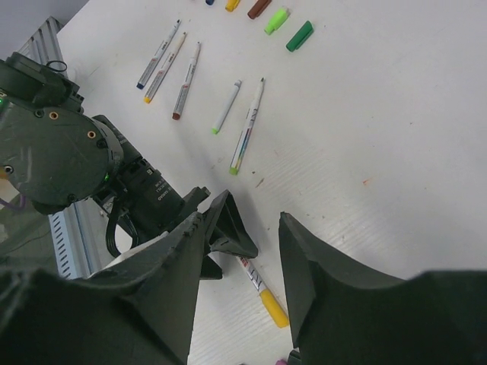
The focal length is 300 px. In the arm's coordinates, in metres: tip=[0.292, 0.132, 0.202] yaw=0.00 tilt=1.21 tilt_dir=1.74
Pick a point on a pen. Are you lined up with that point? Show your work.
Pen: at (185, 89)
Spot straight below the gripper: (317, 247)
Error right in the picture ≈ -0.178 m
Error up in the picture ≈ 0.239 m
Picture right, in the arm's axes = (cos(yaw), sin(yaw)) = (cos(0.00), sin(0.00)) = (1.000, 0.000)
Picture up, in the arm's axes = (-sin(yaw), cos(yaw)) = (0.000, 1.000)
Move = error right × picture right + error up × picture up = -0.178 × (1.000, 0.000) + 0.239 × (0.000, 1.000) = (-0.178, 0.239) m
New position = tip + move = (0.292, 0.132) + (-0.178, 0.239) = (0.114, 0.371) m
Length of the move = √((-0.178)² + 0.239²) = 0.298 m
Lined up (within 0.02 m)? 0.298 ≥ 0.02, so no
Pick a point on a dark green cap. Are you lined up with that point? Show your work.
Dark green cap: at (307, 30)
Spot straight below the gripper: (317, 247)
Error right in the picture ≈ 0.010 m (measured parallel to the ground, though from here the point appears left of the landing spot)
Error up in the picture ≈ 0.272 m
Picture right, in the arm's axes = (cos(yaw), sin(yaw)) = (cos(0.00), sin(0.00)) = (1.000, 0.000)
Picture up, in the arm's axes = (-sin(yaw), cos(yaw)) = (0.000, 1.000)
Move = error right × picture right + error up × picture up = 0.010 × (1.000, 0.000) + 0.272 × (0.000, 1.000) = (0.010, 0.272) m
New position = tip + move = (0.292, 0.132) + (0.010, 0.272) = (0.302, 0.404) m
Length of the move = √(0.010² + 0.272²) = 0.272 m
Lined up (within 0.02 m)? 0.272 ≥ 0.02, so no
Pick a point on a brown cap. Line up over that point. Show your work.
Brown cap: at (256, 14)
Spot straight below the gripper: (317, 247)
Error right in the picture ≈ -0.061 m
Error up in the picture ≈ 0.330 m
Picture right, in the arm's axes = (cos(yaw), sin(yaw)) = (cos(0.00), sin(0.00)) = (1.000, 0.000)
Picture up, in the arm's axes = (-sin(yaw), cos(yaw)) = (0.000, 1.000)
Move = error right × picture right + error up × picture up = -0.061 × (1.000, 0.000) + 0.330 × (0.000, 1.000) = (-0.061, 0.330) m
New position = tip + move = (0.292, 0.132) + (-0.061, 0.330) = (0.231, 0.462) m
Length of the move = √((-0.061)² + 0.330²) = 0.336 m
Already lined up (within 0.02 m)? 0.336 ≥ 0.02, so no
